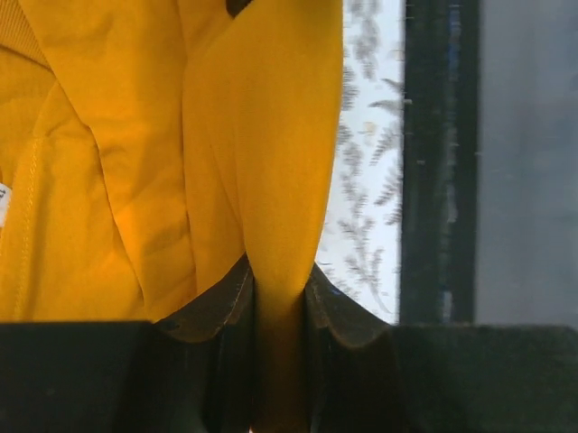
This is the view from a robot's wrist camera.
In terms of depth, which comes first from the camera: the shirt seen at (272,162) or the spot at pixel (509,195)?
Answer: the shirt seen at (272,162)
What's the straight distance from the spot at pixel (78,23) over to the shirt seen at (272,162)?
Answer: roughly 10.6 centimetres
What's the camera's distance to the spot at pixel (62,202)?
Answer: roughly 14.6 centimetres
What's the z-distance of the spot at pixel (97,286) from the camera?
Answer: roughly 15.2 centimetres
what's the gap in depth from the spot at pixel (250,336) to the spot at pixel (78,23)
Answer: roughly 6.2 centimetres
From where this photo was taken, how far away is the spot at pixel (62,287)?
Answer: roughly 14.5 centimetres
Could you check if the spot at pixel (140,22) is closer to the camera than 20 centimetres? (yes/no)
Answer: yes
